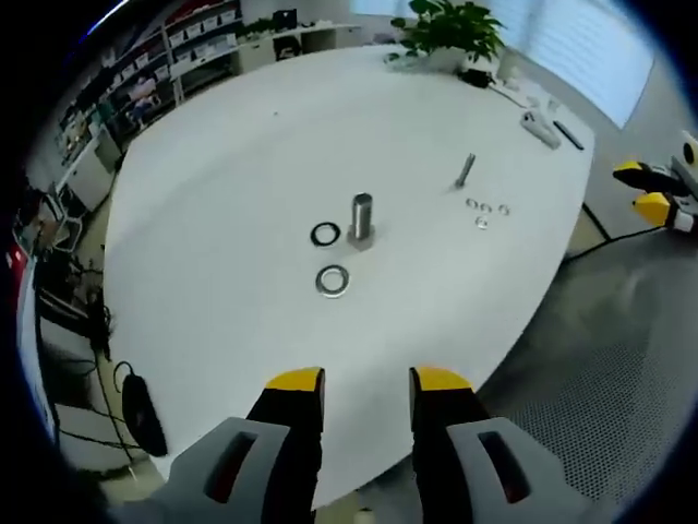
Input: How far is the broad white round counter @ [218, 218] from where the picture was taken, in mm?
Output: 272 millimetres
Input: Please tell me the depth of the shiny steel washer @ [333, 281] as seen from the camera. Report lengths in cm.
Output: 23.9 centimetres
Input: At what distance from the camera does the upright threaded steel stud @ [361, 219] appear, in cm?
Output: 21.8 centimetres
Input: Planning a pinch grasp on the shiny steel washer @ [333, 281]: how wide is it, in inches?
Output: 1.4 inches
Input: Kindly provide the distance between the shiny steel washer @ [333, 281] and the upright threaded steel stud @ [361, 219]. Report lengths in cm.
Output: 7.0 centimetres
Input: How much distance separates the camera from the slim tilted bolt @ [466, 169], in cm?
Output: 27.7 centimetres
